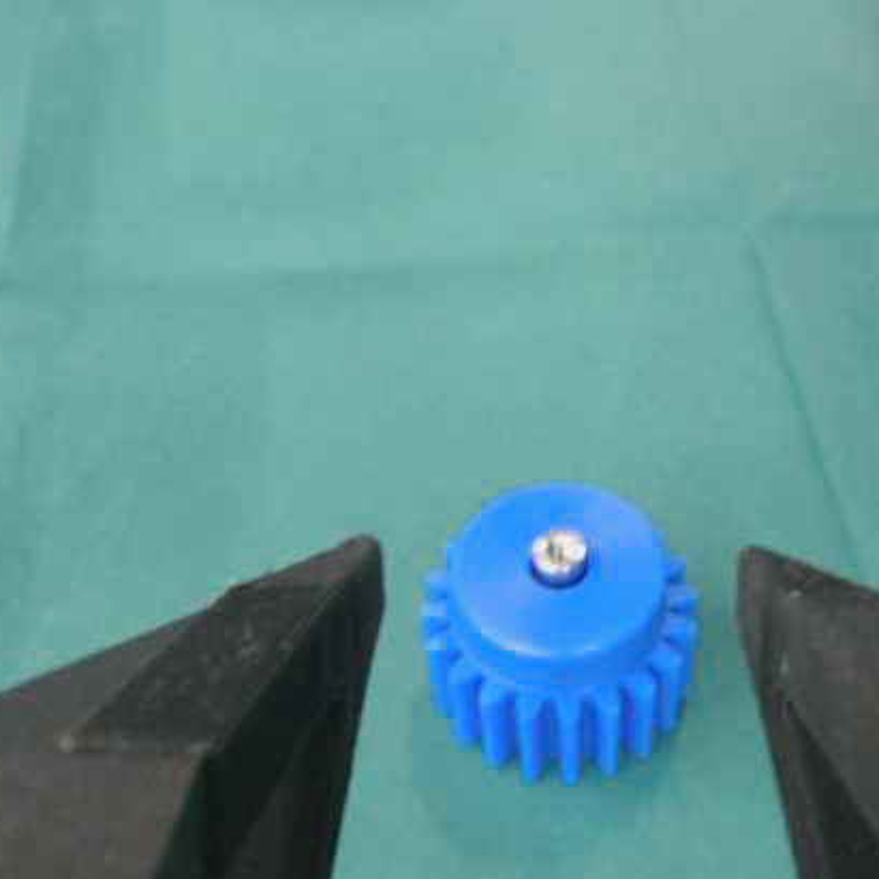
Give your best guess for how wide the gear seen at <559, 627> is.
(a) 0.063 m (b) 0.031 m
a
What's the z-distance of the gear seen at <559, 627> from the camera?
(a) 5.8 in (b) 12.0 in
b
